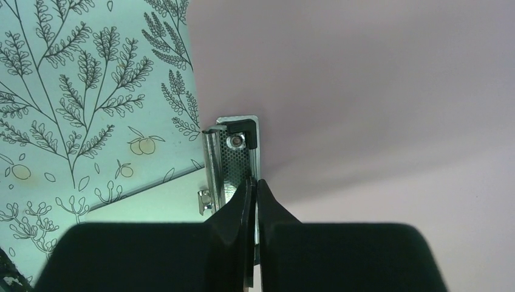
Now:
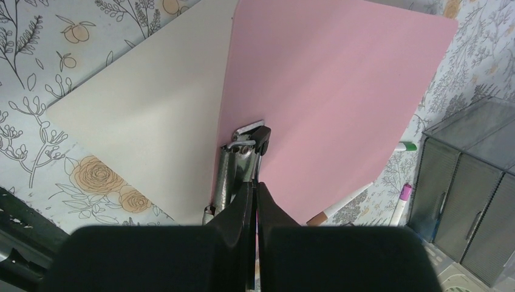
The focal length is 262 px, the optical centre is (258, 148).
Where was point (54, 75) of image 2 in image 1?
[107, 180]
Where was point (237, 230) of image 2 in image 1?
on the gripper
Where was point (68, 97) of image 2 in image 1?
[114, 205]
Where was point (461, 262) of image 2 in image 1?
out of view
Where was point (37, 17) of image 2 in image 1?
[110, 126]
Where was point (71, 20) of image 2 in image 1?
[141, 133]
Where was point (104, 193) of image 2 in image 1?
out of view
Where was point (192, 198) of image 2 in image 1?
out of view
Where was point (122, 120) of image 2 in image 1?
hidden
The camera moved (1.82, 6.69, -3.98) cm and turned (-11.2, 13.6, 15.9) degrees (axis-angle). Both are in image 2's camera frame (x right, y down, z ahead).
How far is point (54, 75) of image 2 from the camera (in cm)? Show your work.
In image 1: (107, 180)
Lens distortion: small
With the camera's turn undone = (107, 180) rotated by (11.2, -13.6, -15.9) degrees = (26, 186)
Shift in y = 186 - 75 = 111 px
Pixels from centre = 186 - 148 = 38 px
Depth = (focal length * move down - pixels from centre * move ahead) / shift = (262 * 6.69 - 38 * (-3.98)) / 111 = (1752.78 - (-151.24)) / 111 = 1904.02 / 111 = 17.2 cm
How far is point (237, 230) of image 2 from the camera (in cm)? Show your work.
In image 1: it moves with the camera, so can't triangulate
Depth by eye ≈ 7.5 cm
